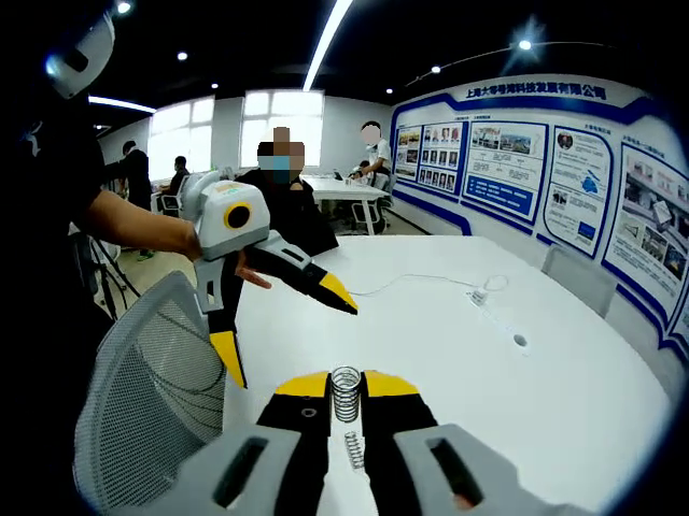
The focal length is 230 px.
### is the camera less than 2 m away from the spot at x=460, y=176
Nope

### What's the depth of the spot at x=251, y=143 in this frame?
Depth: 3.9 m.

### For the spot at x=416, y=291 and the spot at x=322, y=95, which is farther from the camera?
The spot at x=322, y=95 is the farther one.

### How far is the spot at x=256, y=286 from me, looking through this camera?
Its depth is about 0.5 m.

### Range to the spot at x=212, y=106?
Somewhere near 3.2 m.

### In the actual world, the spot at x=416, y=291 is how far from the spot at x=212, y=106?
It comes to 5.2 m.

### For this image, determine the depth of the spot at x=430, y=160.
Roughly 3.2 m from the viewpoint.

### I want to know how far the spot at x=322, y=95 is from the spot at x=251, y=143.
1.8 m

